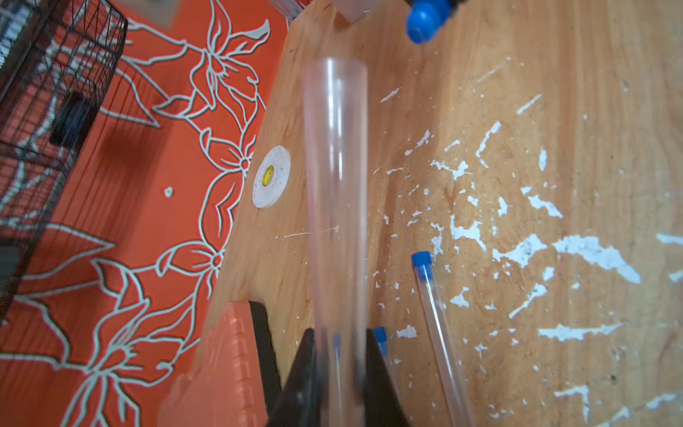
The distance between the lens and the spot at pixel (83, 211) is 427 mm.
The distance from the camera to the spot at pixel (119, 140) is 462 mm.
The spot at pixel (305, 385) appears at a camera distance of 61 mm.
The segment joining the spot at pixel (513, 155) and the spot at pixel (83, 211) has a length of 648 mm.
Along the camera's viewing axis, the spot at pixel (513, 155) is 187 mm out.
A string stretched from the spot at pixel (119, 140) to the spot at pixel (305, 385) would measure 609 mm.
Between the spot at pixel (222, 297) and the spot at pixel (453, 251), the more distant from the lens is the spot at pixel (222, 297).
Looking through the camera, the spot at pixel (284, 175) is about 435 mm away.
